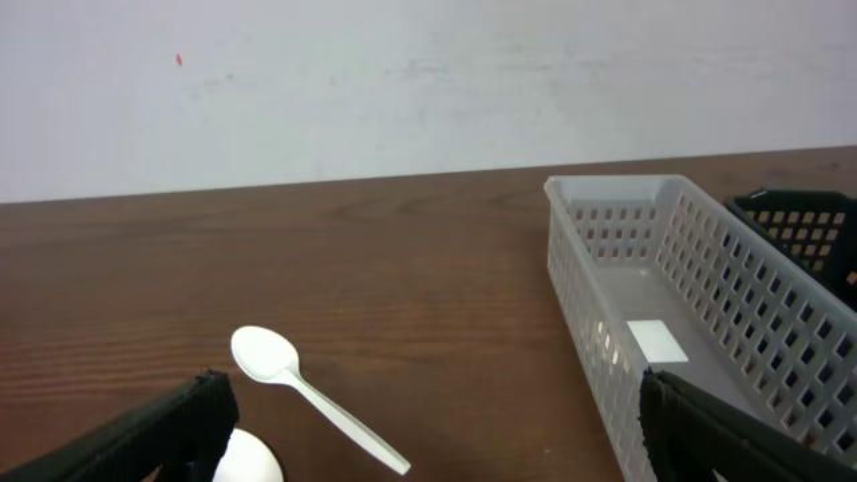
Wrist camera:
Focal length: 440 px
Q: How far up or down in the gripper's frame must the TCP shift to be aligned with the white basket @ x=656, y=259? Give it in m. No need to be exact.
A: 0.12 m down
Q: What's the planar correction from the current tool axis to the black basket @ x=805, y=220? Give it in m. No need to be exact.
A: 0.33 m right, then 0.08 m down
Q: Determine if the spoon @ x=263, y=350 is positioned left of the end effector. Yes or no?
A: Yes
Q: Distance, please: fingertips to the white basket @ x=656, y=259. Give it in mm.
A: 377 mm
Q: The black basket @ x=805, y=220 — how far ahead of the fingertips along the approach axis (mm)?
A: 276 mm
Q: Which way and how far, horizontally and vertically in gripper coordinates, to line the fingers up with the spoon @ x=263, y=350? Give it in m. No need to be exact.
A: 0.12 m left, then 0.14 m down
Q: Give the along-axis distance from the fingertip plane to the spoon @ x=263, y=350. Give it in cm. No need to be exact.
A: 18 cm
